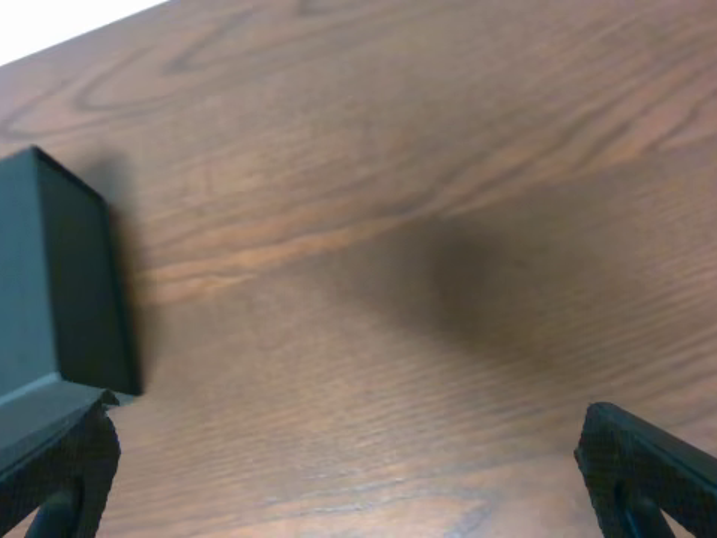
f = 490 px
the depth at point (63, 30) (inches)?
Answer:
19.8 inches.
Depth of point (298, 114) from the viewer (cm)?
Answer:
40.7 centimetres.
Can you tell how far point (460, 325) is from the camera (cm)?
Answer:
31.3 centimetres.
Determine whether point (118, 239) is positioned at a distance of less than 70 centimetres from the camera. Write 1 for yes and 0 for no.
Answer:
1
